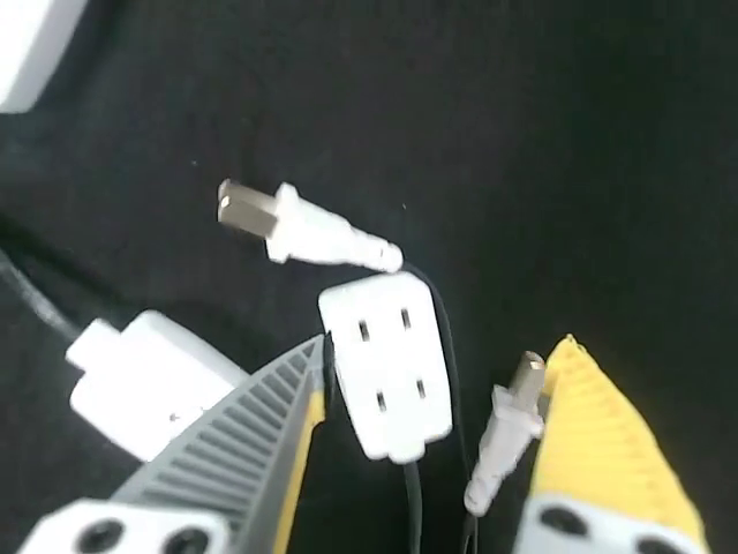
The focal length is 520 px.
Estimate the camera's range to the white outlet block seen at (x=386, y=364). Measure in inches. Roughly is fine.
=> 6 in
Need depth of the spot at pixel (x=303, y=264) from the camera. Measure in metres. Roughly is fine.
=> 0.15 m
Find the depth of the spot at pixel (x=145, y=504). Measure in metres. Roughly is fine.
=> 0.08 m
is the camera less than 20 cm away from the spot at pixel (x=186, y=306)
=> yes
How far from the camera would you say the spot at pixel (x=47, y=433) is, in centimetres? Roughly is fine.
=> 15 cm
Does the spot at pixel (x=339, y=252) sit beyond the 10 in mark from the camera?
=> no
